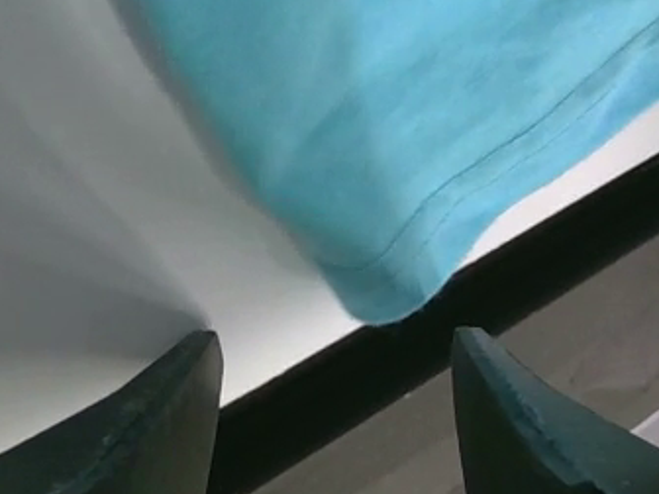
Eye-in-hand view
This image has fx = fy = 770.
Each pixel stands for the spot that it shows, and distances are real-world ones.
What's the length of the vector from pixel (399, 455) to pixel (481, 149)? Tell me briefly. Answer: Best guess: 106 mm.
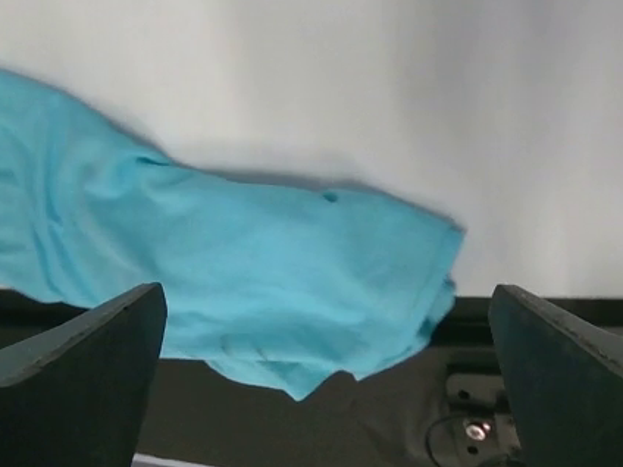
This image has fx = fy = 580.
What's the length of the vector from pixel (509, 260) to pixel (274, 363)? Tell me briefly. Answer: Best guess: 154 mm.
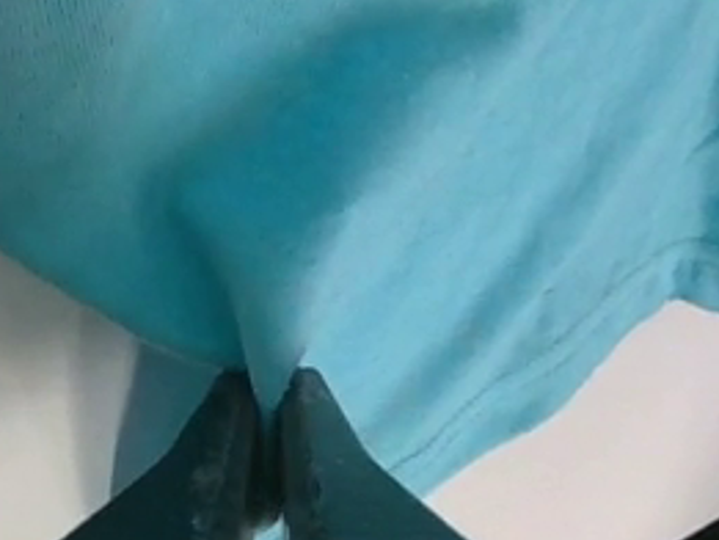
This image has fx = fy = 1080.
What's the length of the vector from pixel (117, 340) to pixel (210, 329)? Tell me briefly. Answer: Best guess: 14 mm.
